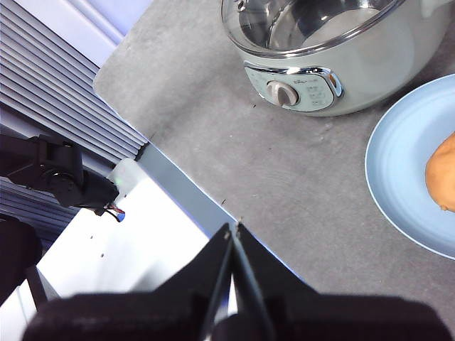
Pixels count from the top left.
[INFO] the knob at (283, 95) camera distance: 37.0 cm.
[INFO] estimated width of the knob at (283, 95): 3.7 cm.
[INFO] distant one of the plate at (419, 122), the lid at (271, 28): The lid.
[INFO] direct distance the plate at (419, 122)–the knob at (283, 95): 15.4 cm.
